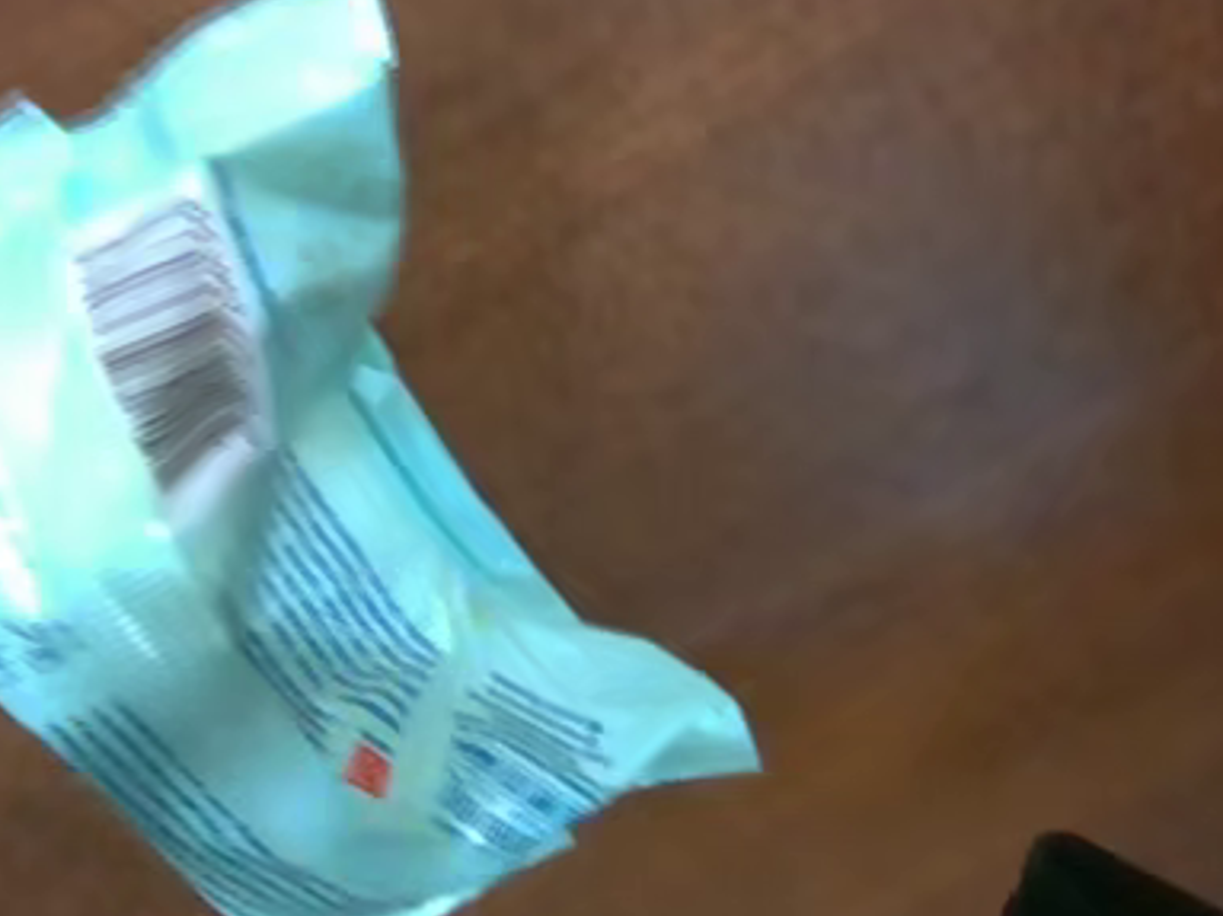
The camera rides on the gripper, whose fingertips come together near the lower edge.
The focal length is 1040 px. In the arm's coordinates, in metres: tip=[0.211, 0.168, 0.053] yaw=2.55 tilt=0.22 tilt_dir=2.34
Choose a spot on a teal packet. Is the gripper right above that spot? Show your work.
Teal packet: at (78, 413)
Going straight down, the gripper lands at: (425, 629)
Offset right in the picture ≈ -0.033 m
Offset up in the picture ≈ 0.040 m
Picture right, in the arm's axes = (cos(yaw), sin(yaw)) = (cos(2.55), sin(2.55)) = (-0.830, 0.558)
Picture up, in the arm's axes = (-sin(yaw), cos(yaw)) = (-0.558, -0.830)
Move = offset right · picture right + offset up · picture up = -0.033 · (-0.830, 0.558) + 0.040 · (-0.558, -0.830) = (0.005, -0.052) m
New position = tip + move = (0.211, 0.168) + (0.005, -0.052) = (0.216, 0.116) m
Distance to move = √(0.005² + (-0.052)²) = 0.052 m
Lined up (within 0.02 m)? 0.052 ≥ 0.02, so no
